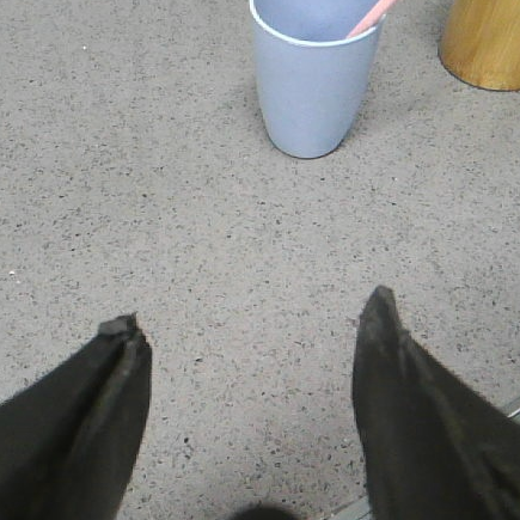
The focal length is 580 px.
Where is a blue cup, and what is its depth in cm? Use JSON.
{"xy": [312, 71], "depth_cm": 32.6}
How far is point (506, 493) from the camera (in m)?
0.07
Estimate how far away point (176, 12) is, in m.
0.50
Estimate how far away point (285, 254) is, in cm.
36.0
